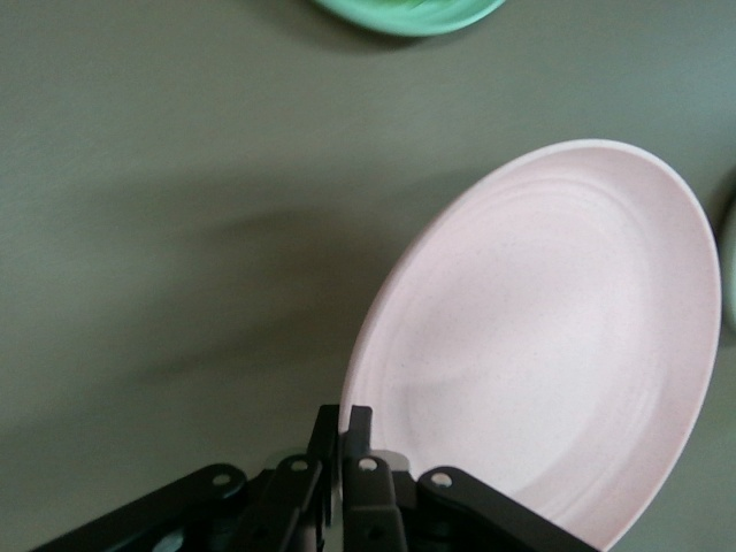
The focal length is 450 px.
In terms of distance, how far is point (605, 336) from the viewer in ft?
0.71

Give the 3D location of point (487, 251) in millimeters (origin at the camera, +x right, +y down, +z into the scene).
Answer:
(47, -12, 181)

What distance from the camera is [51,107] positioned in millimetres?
188

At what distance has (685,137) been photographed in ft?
1.26

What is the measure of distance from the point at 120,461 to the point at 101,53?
19.3 centimetres

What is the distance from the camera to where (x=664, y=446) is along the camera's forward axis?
22.0 cm

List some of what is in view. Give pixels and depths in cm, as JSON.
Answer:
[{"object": "pink plate", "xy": [552, 344], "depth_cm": 20.9}]

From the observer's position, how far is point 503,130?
296 mm

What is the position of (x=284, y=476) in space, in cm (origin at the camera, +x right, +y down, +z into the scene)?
(-2.2, 4.9, 11.2)

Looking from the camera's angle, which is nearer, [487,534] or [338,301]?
[487,534]

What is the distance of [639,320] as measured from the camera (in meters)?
0.22

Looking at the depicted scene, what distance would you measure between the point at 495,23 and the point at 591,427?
246 mm

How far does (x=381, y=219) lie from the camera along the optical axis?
0.27 metres

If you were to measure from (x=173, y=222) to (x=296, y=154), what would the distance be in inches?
2.82

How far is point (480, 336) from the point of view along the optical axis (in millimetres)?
194

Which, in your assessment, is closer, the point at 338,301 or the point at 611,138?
the point at 338,301

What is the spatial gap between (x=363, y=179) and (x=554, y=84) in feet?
0.54

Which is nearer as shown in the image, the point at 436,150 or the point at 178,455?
the point at 178,455
